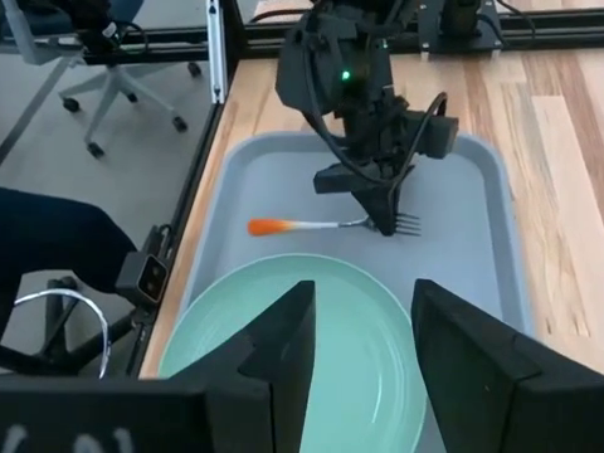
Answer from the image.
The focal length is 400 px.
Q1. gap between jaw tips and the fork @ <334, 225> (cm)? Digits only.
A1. 39.4

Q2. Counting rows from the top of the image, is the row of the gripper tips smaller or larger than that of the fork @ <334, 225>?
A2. larger

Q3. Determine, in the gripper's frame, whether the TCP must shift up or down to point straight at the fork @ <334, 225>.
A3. down

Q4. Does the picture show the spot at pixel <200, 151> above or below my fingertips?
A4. above

